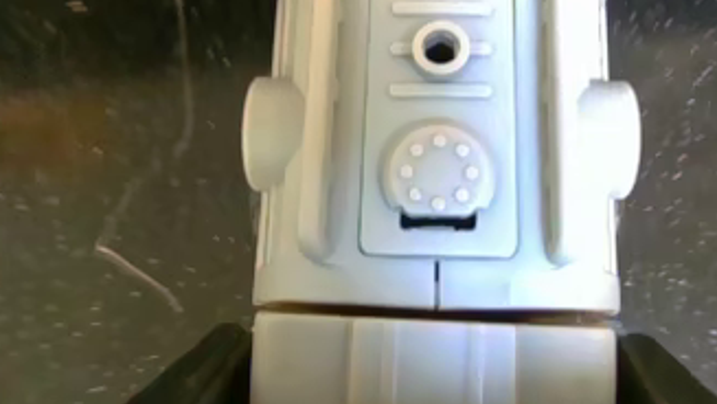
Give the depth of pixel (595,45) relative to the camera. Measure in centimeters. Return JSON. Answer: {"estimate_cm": 8.4}
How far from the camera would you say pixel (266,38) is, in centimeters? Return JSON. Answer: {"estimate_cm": 17.1}
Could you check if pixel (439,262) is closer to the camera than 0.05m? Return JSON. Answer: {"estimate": false}
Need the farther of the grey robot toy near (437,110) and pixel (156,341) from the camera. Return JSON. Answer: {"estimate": "pixel (156,341)"}
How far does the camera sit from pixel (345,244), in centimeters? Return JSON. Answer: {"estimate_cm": 8.1}
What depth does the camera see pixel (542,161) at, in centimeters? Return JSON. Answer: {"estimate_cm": 8.0}
